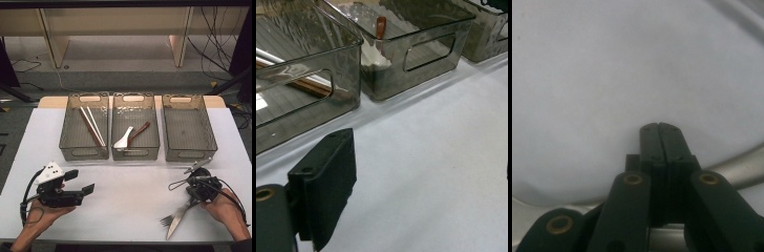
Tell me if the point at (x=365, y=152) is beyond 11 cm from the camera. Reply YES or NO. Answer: YES.
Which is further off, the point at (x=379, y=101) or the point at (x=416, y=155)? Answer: point at (x=379, y=101)
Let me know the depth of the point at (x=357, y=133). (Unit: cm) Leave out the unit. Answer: 22.9
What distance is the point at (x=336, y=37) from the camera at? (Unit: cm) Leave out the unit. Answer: 23.9
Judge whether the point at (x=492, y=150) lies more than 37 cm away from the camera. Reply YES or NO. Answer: NO.
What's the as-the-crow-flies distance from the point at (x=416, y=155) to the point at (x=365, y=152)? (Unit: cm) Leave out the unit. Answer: 4.7
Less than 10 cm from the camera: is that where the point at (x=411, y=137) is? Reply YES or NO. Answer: NO.
